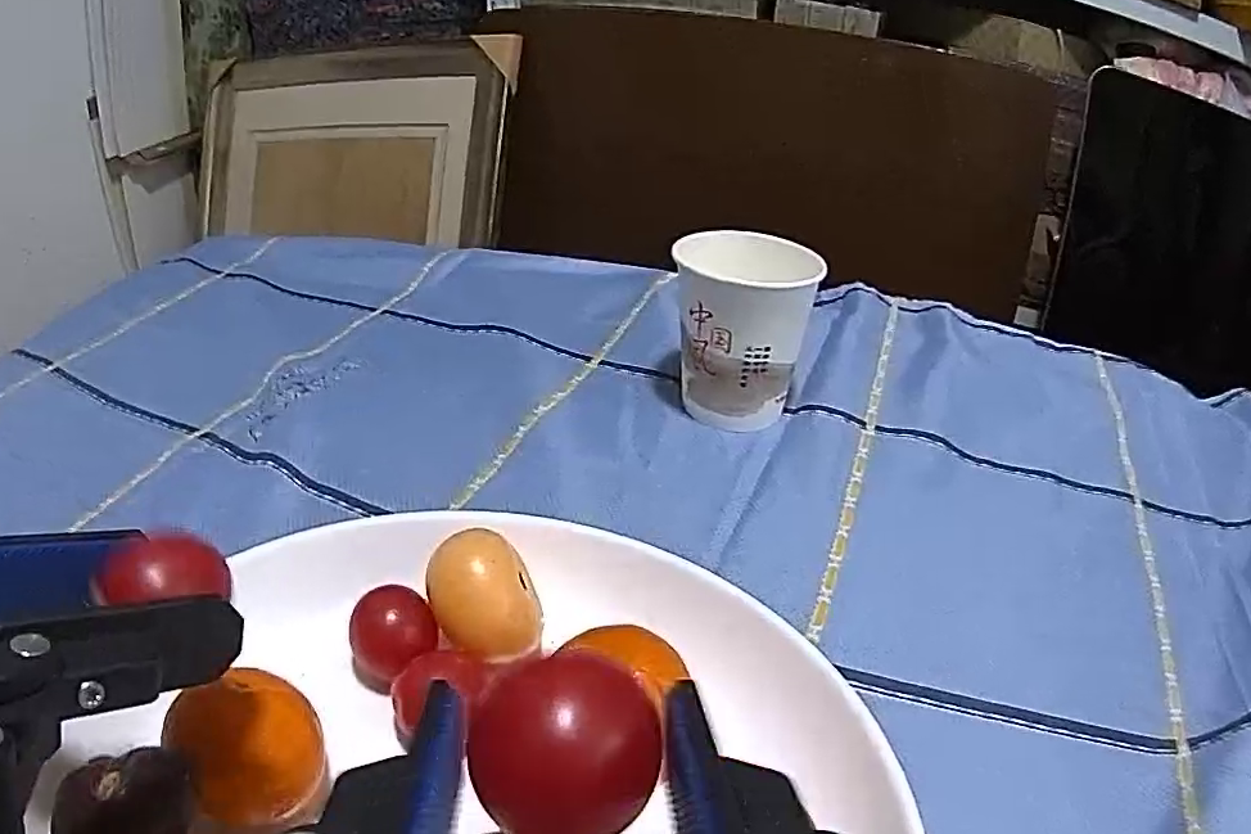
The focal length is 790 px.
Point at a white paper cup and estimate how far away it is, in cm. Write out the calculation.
Location: (741, 330)
Edge pixels: (680, 329), (807, 329)
Size in the image = 807 - 680 = 127 px
Real size: about 6.0 cm
Depth = focal length * real size / size in the image = 790 * 6.0 / 127 = 37.3 cm
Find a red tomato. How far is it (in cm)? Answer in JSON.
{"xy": [163, 569], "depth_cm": 14.5}
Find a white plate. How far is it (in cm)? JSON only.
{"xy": [818, 697], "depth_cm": 21.7}
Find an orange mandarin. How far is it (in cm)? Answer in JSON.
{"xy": [247, 742], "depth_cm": 18.7}
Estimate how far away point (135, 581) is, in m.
0.142
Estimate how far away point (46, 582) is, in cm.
14.4
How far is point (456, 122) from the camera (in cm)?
116.0
